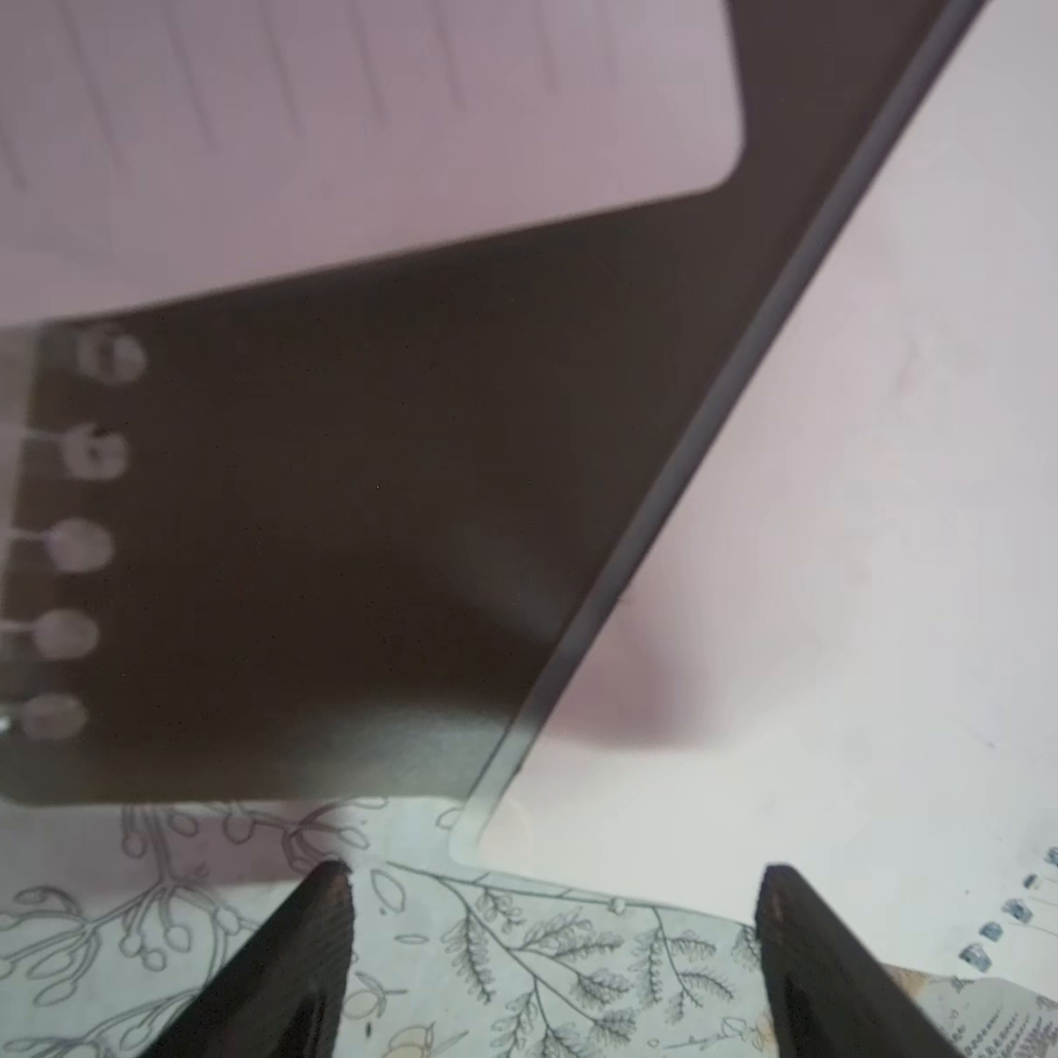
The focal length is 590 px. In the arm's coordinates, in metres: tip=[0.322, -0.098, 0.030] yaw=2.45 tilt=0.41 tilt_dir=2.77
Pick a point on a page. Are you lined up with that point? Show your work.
Page: pixel (4, 163)
Spot straight below the gripper: (531, 802)
Error right in the picture ~ -0.054 m
Error up in the picture ~ 0.095 m
Picture right, in the arm's axes = (cos(yaw), sin(yaw)) = (cos(2.45), sin(2.45)) = (-0.770, 0.638)
Picture up, in the arm's axes = (-sin(yaw), cos(yaw)) = (-0.638, -0.770)
Move = error right * picture right + error up * picture up = -0.054 * (-0.770, 0.638) + 0.095 * (-0.638, -0.770) = (-0.019, -0.108) m
Goal = tip + move = (0.322, -0.098) + (-0.019, -0.108) = (0.303, -0.206) m
Length of the move = sqrt((-0.019)**2 + (-0.108)**2) = 0.110 m
Lined up (within 0.02 m)? 0.110 >= 0.02, so no
